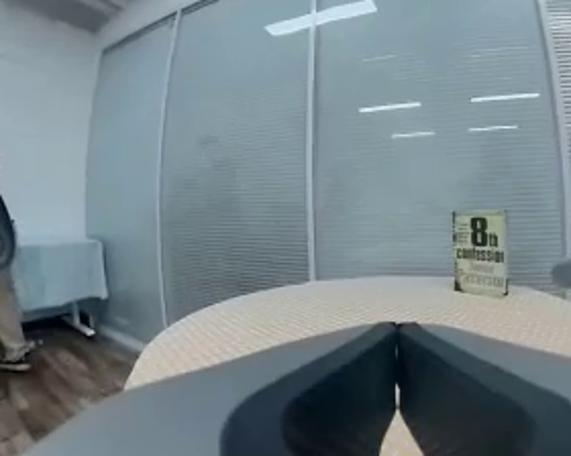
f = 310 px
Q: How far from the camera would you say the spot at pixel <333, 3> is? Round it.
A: ~130 cm
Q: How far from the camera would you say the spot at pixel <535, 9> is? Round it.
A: ~79 cm
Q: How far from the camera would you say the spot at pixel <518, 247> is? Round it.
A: ~96 cm
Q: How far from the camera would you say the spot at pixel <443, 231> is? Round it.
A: ~112 cm
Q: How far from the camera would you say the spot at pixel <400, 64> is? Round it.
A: ~115 cm
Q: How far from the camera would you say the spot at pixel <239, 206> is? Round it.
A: ~164 cm
